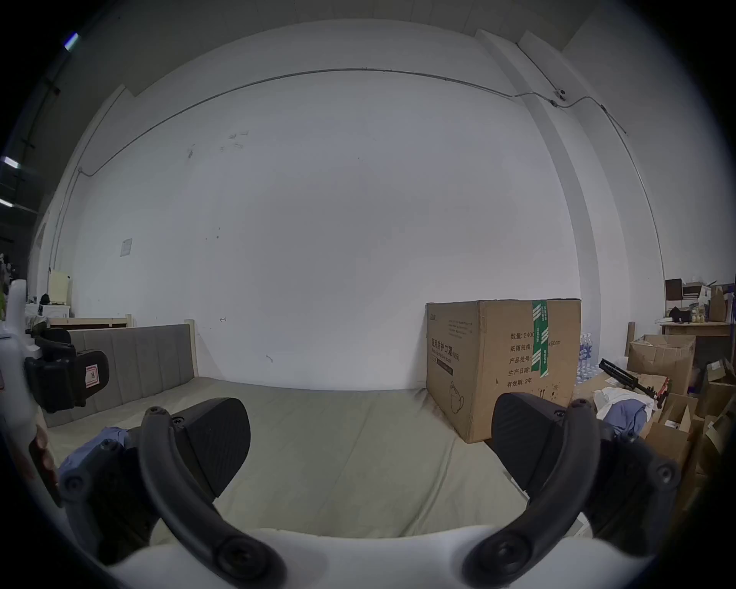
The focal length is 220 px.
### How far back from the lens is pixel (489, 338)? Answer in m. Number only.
0.60

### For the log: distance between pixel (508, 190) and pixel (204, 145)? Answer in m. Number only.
2.52

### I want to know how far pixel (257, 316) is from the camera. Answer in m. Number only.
1.19

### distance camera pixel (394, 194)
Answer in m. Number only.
1.25

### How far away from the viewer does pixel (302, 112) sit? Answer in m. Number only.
1.29

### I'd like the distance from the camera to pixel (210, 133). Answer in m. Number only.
1.26

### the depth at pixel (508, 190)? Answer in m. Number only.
1.26

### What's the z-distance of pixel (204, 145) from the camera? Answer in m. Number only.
1.25

